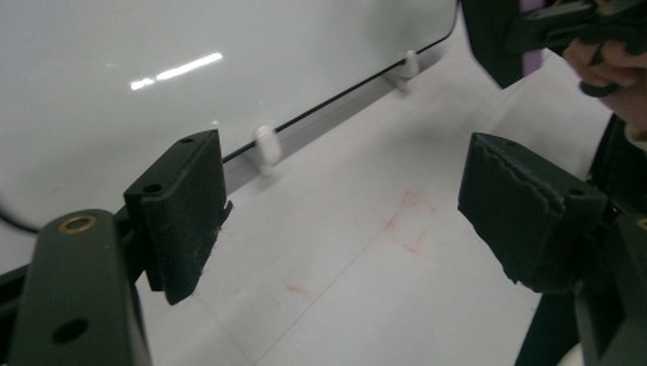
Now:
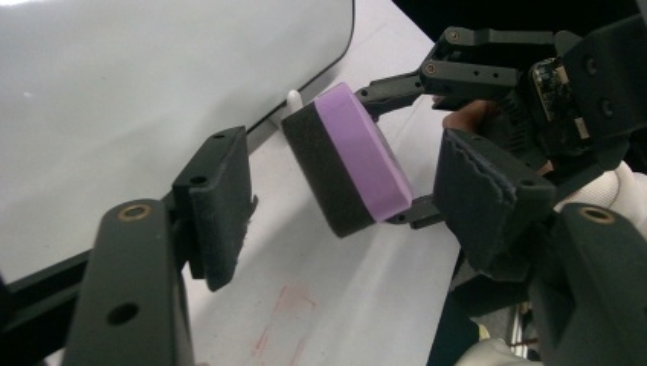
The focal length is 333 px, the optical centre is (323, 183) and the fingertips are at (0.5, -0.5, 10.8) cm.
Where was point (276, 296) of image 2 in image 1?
[402, 195]
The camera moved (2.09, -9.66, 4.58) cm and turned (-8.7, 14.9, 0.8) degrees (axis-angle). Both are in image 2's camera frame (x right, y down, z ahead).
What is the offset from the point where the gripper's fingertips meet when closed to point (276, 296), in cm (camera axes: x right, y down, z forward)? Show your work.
In image 1: (402, 195)
Lens distortion: small
Without the rotation = (402, 195) rotated by (8.7, -14.9, -0.8) degrees = (314, 144)
Parallax in y = 144 - 296 = -152 px
Pixels from centre = 144 - 183 = -39 px
Depth = (focal length × move down - pixels from centre × move ahead) / parallax = (333 × (-9.66) - (-39) × 4.58) / (-152) = (-3216.78 - (-178.62)) / (-152) = -3038.16 / (-152) = 20.0 cm
Right of the camera = (x - centre x) × depth / focal length = (276 - 323) × 20.0 / 333 = -2.8 cm
Down from the camera = (y - centre y) × depth / focal length = (296 - 183) × 20.0 / 333 = 6.8 cm
Offset = (right, down, depth) - fingertips = (-2.8, 6.8, 20.0) - (0.5, -0.5, 10.8) = (-3.3, 7.3, 9.2) cm
If I closed now, would that point be between the fingertips? no
